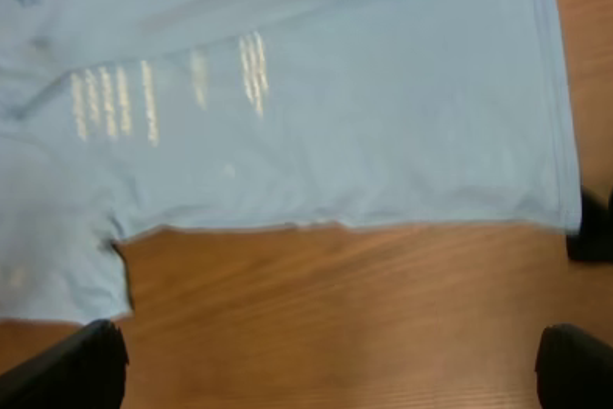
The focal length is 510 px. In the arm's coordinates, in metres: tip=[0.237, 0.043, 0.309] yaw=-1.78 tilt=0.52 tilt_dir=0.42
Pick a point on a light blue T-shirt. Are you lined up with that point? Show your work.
Light blue T-shirt: at (260, 58)
Going straight down, the gripper lands at: (462, 203)
Error right in the picture ≈ -0.180 m
Error up in the picture ≈ 0.127 m
Picture right, in the arm's axes = (cos(yaw), sin(yaw)) = (cos(-1.78), sin(-1.78)) = (-0.208, -0.978)
Picture up, in the arm's axes = (-sin(yaw), cos(yaw)) = (0.978, -0.208)
Move = error right × picture right + error up × picture up = -0.180 × (-0.208, -0.978) + 0.127 × (0.978, -0.208) = (0.162, 0.150) m
New position = tip + move = (0.237, 0.043) + (0.162, 0.150) = (0.399, 0.193) m
Length of the move = √(0.162² + 0.150²) = 0.221 m
Lined up (within 0.02 m)? 0.221 ≥ 0.02, so no
